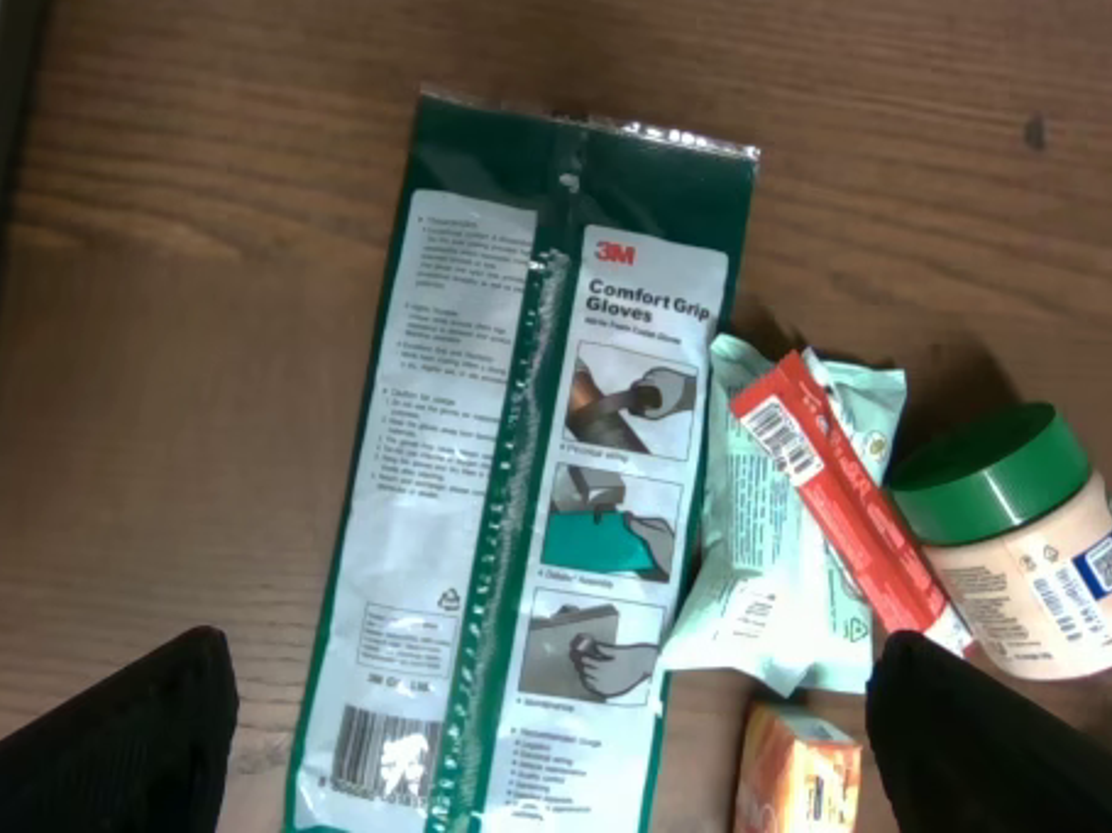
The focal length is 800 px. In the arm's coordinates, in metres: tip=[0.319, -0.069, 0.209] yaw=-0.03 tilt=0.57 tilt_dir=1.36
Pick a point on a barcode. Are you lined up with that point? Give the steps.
Barcode: pixel (384, 746)
Where the gripper would land: (478, 541)
Offset right in the picture ≈ -0.032 m
Offset up in the picture ≈ -0.074 m
Picture right, in the arm's axes = (cos(yaw), sin(yaw)) = (cos(-0.03), sin(-0.03)) = (1.000, -0.030)
Picture up, in the arm's axes = (-sin(yaw), cos(yaw)) = (0.030, 1.000)
Move = offset right · picture right + offset up · picture up = -0.032 · (1.000, -0.030) + (-0.074) · (0.030, 1.000) = (-0.034, -0.073) m
Target = tip + move = (0.319, -0.069) + (-0.034, -0.073) = (0.285, -0.142) m
Length of the move = √((-0.034)² + (-0.073)²) = 0.081 m
Lined up (within 0.02 m)? 0.081 ≥ 0.02, so no
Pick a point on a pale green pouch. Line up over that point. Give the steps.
Pale green pouch: pixel (775, 614)
Where the gripper would land: (478, 541)
Offset right in the picture ≈ 0.108 m
Offset up in the picture ≈ -0.025 m
Picture right, in the arm's axes = (cos(yaw), sin(yaw)) = (cos(-0.03), sin(-0.03)) = (1.000, -0.030)
Picture up, in the arm's axes = (-sin(yaw), cos(yaw)) = (0.030, 1.000)
Move = offset right · picture right + offset up · picture up = 0.108 · (1.000, -0.030) + (-0.025) · (0.030, 1.000) = (0.107, -0.028) m
Target = tip + move = (0.319, -0.069) + (0.107, -0.028) = (0.426, -0.097) m
Length of the move = √(0.107² + (-0.028)²) = 0.111 m
Lined up to begin with (within 0.02 m)? 0.111 ≥ 0.02, so no
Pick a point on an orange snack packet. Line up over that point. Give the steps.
Orange snack packet: pixel (797, 792)
Where the gripper would land: (478, 541)
Offset right in the picture ≈ 0.107 m
Offset up in the picture ≈ -0.080 m
Picture right, in the arm's axes = (cos(yaw), sin(yaw)) = (cos(-0.03), sin(-0.03)) = (1.000, -0.030)
Picture up, in the arm's axes = (-sin(yaw), cos(yaw)) = (0.030, 1.000)
Move = offset right · picture right + offset up · picture up = 0.107 · (1.000, -0.030) + (-0.080) · (0.030, 1.000) = (0.105, -0.083) m
Target = tip + move = (0.319, -0.069) + (0.105, -0.083) = (0.424, -0.152) m
Length of the move = √(0.105² + (-0.083)²) = 0.134 m
Lined up to begin with (within 0.02 m)? 0.134 ≥ 0.02, so no
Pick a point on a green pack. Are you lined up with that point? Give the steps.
Green pack: pixel (482, 712)
Where the gripper would land: (478, 541)
Offset right in the picture ≈ 0.003 m
Offset up in the picture ≈ -0.062 m
Picture right, in the arm's axes = (cos(yaw), sin(yaw)) = (cos(-0.03), sin(-0.03)) = (1.000, -0.030)
Picture up, in the arm's axes = (-sin(yaw), cos(yaw)) = (0.030, 1.000)
Move = offset right · picture right + offset up · picture up = 0.003 · (1.000, -0.030) + (-0.062) · (0.030, 1.000) = (0.001, -0.062) m
Target = tip + move = (0.319, -0.069) + (0.001, -0.062) = (0.320, -0.131) m
Length of the move = √(0.001² + (-0.062)²) = 0.062 m
Lined up (within 0.02 m)? 0.062 ≥ 0.02, so no
